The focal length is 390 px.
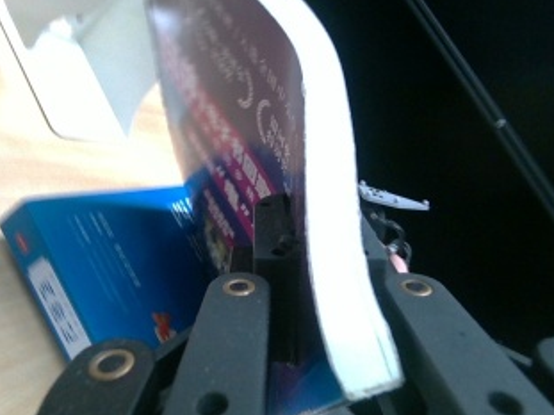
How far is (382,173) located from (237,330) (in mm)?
1256

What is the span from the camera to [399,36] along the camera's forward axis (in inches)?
47.48

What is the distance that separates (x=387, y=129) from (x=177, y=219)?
3.455 ft

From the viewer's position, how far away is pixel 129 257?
255mm

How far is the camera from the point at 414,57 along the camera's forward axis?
1193 mm

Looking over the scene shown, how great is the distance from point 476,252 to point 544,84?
0.491 metres

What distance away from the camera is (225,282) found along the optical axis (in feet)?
0.248

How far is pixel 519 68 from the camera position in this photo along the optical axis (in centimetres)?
107.3

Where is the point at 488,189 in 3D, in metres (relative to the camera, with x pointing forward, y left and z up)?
(1.142, -0.615, 0.052)

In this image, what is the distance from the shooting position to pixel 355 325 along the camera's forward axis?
0.212 feet

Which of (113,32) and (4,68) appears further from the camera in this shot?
(113,32)

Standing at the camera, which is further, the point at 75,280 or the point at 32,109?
the point at 32,109

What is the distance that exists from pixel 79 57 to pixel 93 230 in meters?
0.246

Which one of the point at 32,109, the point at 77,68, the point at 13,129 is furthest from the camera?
the point at 77,68

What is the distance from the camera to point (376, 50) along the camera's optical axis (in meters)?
1.238

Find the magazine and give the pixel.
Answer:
(241,98)

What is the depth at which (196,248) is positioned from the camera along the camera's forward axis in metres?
0.323

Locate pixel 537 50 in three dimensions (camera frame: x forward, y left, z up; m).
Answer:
(1.046, -0.692, 0.418)
